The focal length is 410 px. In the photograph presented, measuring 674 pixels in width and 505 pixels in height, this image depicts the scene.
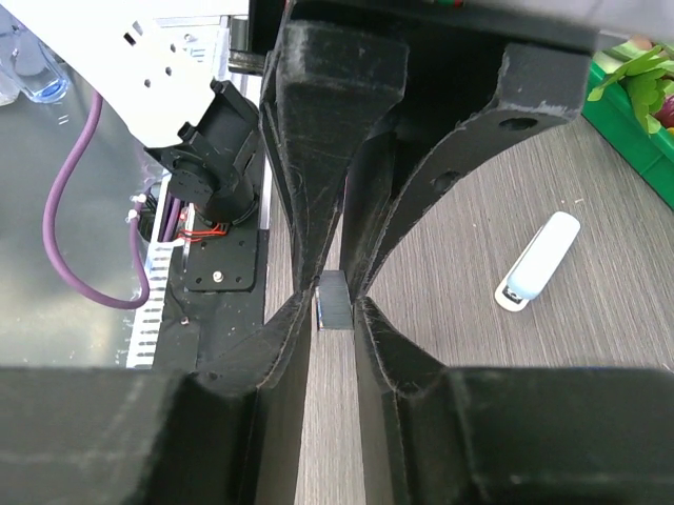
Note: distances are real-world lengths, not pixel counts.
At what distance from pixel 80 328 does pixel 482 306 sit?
0.393 m

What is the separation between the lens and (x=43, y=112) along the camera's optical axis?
520mm

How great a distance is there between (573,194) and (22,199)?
24.25 inches

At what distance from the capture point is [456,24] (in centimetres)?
7.2

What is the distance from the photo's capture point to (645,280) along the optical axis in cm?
39.9

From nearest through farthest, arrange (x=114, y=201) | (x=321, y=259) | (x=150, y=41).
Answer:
(x=321, y=259) → (x=150, y=41) → (x=114, y=201)

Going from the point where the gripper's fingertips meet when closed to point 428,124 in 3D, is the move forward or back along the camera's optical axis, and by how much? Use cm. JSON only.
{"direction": "back", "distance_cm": 4.7}

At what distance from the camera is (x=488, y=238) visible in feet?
1.392

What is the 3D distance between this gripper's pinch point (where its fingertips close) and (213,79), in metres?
0.240

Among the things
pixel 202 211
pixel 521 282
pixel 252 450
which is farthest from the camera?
pixel 202 211

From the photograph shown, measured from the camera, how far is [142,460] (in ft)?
0.100

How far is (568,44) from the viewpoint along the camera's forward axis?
0.077 meters

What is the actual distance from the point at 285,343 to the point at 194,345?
0.325 meters

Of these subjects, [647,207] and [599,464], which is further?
[647,207]

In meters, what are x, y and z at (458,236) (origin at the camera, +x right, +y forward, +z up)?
(0.124, 0.427, 0.016)

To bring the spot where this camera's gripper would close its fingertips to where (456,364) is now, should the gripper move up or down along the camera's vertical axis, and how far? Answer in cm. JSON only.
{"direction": "down", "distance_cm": 8.4}

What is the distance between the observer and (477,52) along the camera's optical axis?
3.28 inches

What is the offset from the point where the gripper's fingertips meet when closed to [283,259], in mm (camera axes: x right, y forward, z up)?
(-54, 276, 11)

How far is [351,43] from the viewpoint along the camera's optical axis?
7.2 centimetres

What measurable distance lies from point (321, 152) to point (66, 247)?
446mm

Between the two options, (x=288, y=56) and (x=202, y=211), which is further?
(x=202, y=211)

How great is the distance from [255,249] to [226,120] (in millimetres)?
140

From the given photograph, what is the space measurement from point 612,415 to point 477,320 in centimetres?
37.7

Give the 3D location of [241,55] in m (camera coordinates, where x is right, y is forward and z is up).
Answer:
(-0.033, 0.140, 0.068)

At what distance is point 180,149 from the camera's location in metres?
0.311

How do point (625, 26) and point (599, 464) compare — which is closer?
point (599, 464)

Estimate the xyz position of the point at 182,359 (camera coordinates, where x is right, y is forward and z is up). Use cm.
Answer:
(-14.6, 38.3, -10.0)
